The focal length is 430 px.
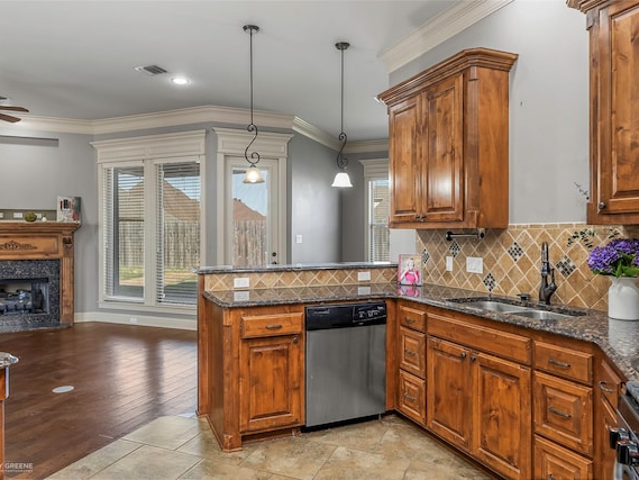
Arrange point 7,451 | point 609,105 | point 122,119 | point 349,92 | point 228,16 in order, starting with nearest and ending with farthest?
1. point 609,105
2. point 7,451
3. point 228,16
4. point 349,92
5. point 122,119

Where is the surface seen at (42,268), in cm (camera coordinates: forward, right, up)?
(636, -413, -42)

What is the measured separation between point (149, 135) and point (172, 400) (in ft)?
13.9

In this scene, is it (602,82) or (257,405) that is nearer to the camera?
(602,82)

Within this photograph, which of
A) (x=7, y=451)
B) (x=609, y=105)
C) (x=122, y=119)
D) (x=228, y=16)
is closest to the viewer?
(x=609, y=105)

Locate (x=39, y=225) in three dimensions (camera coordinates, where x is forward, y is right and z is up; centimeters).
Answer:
(621, -406, 21)

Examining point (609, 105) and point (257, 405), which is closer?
point (609, 105)

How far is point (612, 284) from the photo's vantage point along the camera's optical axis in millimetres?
2180

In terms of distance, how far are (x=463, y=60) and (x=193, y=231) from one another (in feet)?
14.5

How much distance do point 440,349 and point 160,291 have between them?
4.78 metres

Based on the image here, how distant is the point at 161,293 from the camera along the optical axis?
20.8 ft

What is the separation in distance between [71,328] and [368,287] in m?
4.90

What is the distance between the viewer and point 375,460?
104 inches

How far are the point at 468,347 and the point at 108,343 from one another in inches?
179

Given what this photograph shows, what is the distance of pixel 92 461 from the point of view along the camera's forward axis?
2558 mm

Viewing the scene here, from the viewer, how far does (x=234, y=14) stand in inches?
137

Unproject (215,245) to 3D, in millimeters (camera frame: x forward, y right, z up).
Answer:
(5992, -1453, -78)

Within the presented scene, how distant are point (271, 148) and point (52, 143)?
11.3ft

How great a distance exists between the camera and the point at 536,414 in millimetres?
2087

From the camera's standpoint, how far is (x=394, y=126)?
3562 millimetres

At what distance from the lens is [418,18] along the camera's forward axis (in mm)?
3526

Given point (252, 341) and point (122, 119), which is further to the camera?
point (122, 119)

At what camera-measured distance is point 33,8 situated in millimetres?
3384
